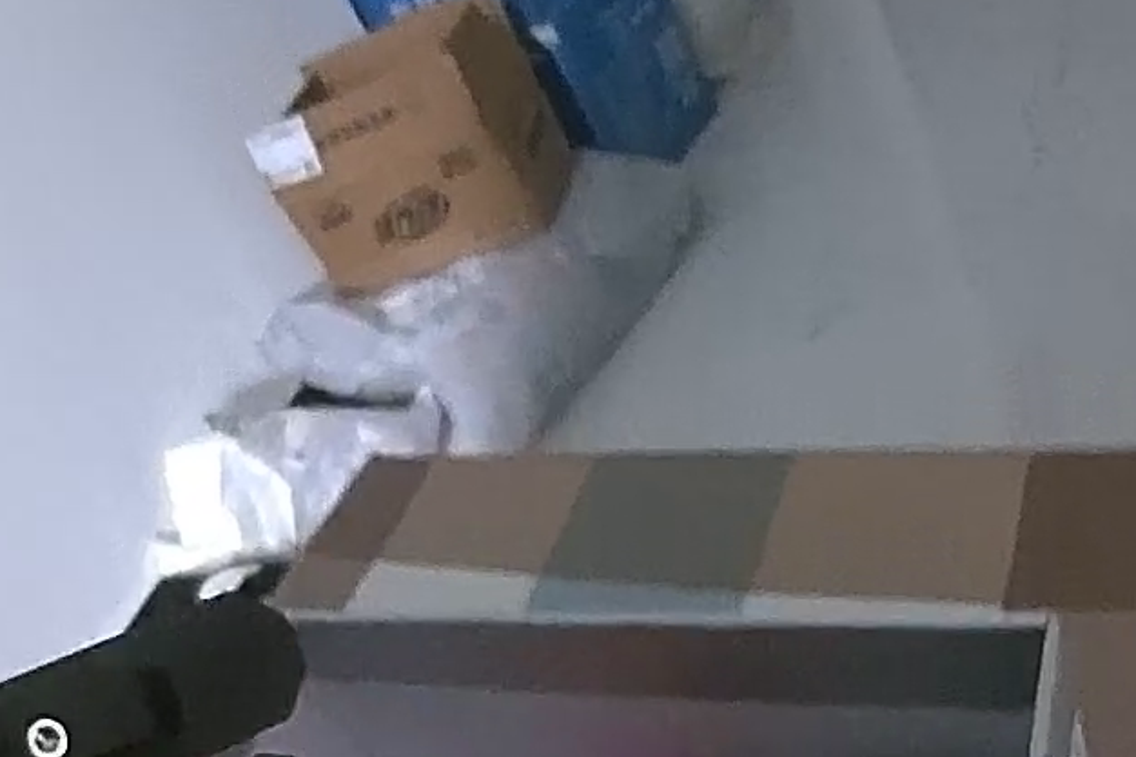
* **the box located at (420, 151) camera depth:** 1033 mm
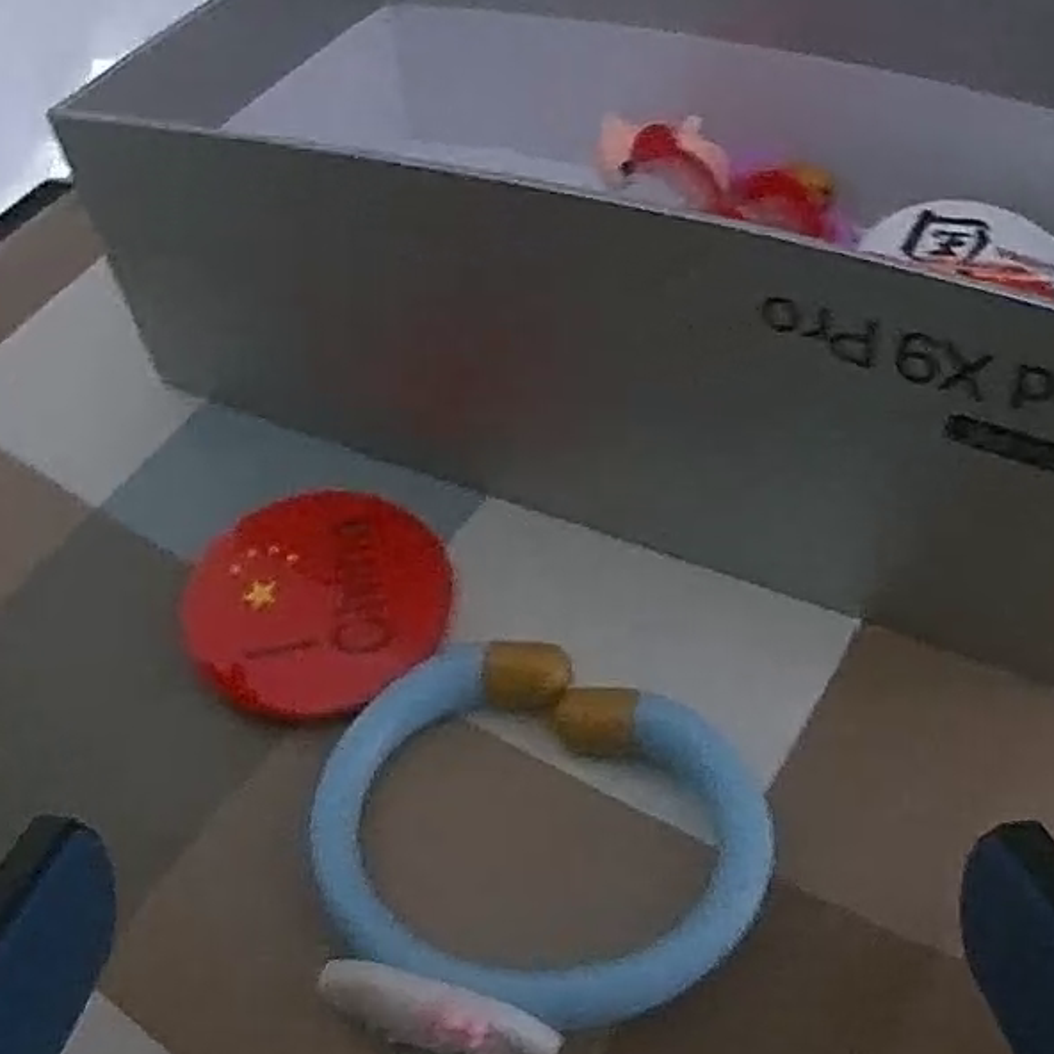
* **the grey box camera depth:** 143 mm
